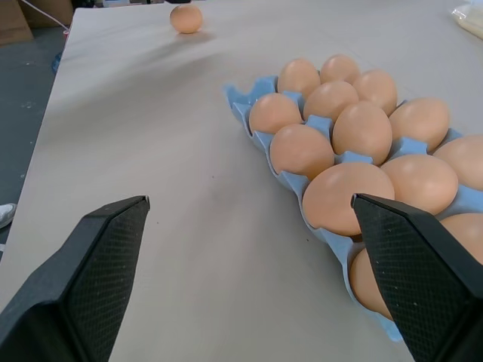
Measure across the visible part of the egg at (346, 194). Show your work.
Physical span ≈ 5.0 cm
Edges: (315, 228), (375, 166)
Span in the image = √((375 − 315)² + (228 − 166)²) = 86 px
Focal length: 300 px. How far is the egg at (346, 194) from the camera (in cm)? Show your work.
Depth = focal length × physical span ÷ span in the image = 300 × 5.0 ÷ 86 = 17.4 cm
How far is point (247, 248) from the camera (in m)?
0.189
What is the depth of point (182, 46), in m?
0.432
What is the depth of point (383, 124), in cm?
18.9
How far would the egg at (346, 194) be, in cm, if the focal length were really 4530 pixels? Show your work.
Depth = focal length × physical span ÷ span in the image = 4530 × 5.0 ÷ 86 = 263.4 cm
